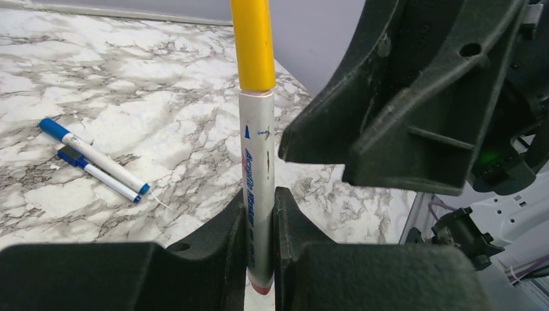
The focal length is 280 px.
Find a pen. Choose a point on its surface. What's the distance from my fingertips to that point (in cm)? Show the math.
Where the fingertips would meet: pixel (263, 194), depth ≈ 14.9 cm
Pen: pixel (67, 153), depth ≈ 31.7 cm
Ahead = object depth - fingertip depth = 31.7 - 14.9 = 16.8 cm
Right of the fingertips ≈ -23.2 cm
Down from the fingertips ≈ -2.4 cm
Distance = sqrt(ahead^2 + right^2 + down^2) = sqrt(16.8^2 + (-23.2)^2 + (-2.4)^2) = 28.7 cm
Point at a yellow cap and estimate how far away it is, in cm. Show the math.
Pixel: (248, 32)
Opposite edges: (235, 47), (272, 43)
Size in pixels = sqrt((272 - 235)^2 + (47 - 43)^2) = 37 px
Physical size ≈ 1.2 cm
Distance = focal length * physical size / size in pixels = 280 * 1.2 / 37 = 9.1 cm
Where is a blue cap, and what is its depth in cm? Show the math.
Pixel: (50, 126)
Opposite edges: (41, 121), (63, 135)
Size in pixels = sqrt((63 - 41)^2 + (135 - 121)^2) = 26 px
Physical size ≈ 3.0 cm
Distance = focal length * physical size / size in pixels = 280 * 3.0 / 26 = 32.3 cm
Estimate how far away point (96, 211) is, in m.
0.302
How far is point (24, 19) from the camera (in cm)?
43.0
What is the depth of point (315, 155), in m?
0.128
